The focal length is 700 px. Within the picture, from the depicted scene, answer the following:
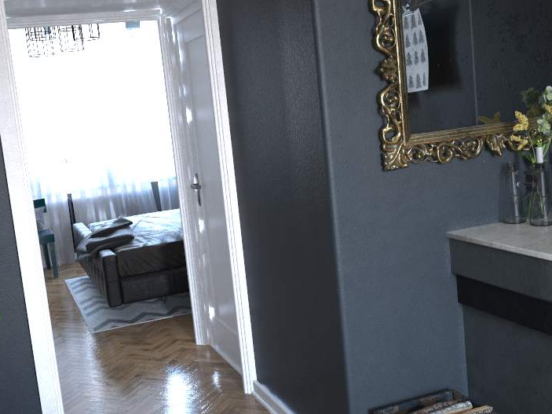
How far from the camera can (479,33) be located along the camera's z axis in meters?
2.83

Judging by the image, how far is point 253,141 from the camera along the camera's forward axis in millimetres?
3342

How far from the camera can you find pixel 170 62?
4432mm

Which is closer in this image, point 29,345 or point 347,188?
point 347,188

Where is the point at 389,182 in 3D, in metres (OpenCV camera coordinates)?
(0.44, -0.10, 2.76)

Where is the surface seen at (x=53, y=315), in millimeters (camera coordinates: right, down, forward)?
(-1880, 914, 5782)

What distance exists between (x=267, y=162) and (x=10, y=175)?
122 centimetres

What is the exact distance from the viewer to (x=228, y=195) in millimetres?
3686

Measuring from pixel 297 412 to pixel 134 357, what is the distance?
1630mm

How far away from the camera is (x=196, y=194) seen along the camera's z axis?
4501mm

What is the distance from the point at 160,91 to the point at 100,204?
4.88 ft

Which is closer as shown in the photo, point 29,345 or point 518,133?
point 518,133

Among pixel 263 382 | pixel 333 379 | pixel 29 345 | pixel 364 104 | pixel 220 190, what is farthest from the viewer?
pixel 220 190

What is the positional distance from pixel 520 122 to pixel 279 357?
1571mm

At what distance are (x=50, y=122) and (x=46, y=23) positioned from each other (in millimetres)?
3649

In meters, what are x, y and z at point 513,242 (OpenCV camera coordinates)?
(0.86, 0.13, 2.59)

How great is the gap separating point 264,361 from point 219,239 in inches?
33.8

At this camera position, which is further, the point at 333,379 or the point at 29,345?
the point at 29,345

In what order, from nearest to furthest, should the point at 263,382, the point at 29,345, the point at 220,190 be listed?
the point at 29,345 < the point at 263,382 < the point at 220,190

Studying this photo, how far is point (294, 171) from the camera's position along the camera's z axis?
2.95 meters

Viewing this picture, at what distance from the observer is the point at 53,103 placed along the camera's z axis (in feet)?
25.0

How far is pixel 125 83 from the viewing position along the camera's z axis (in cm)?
786

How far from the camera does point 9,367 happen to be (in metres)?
3.36
